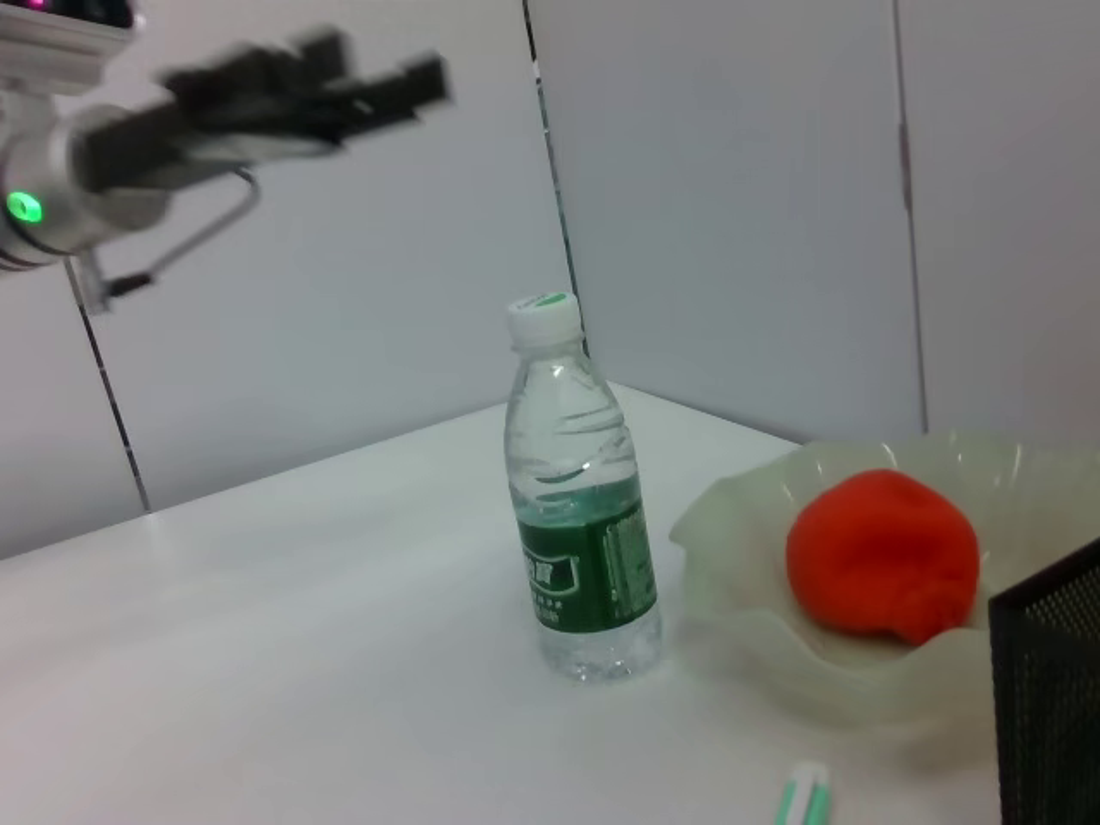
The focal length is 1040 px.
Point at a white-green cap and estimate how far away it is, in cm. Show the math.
Location: (543, 318)
Edges: (510, 327), (579, 313)
Span in pixels = √((579 − 510)² + (327 − 313)²) = 70 px
Physical span ≈ 3.0 cm
Depth = focal length × physical span ÷ span in pixels = 1040 × 3.0 ÷ 70 = 44.6 cm
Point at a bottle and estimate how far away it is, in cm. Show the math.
Location: (571, 459)
Edges: (545, 294), (605, 680)
Span in pixels = √((605 − 545)² + (680 − 294)²) = 391 px
Physical span ≈ 17.8 cm
Depth = focal length × physical span ÷ span in pixels = 1040 × 17.8 ÷ 391 = 47.3 cm
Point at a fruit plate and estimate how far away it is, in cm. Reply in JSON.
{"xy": [1028, 499], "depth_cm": 51.0}
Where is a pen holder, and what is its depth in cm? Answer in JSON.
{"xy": [1044, 623], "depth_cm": 26.9}
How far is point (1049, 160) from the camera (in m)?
0.504
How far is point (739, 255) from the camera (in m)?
0.729
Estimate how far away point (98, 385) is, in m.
0.800
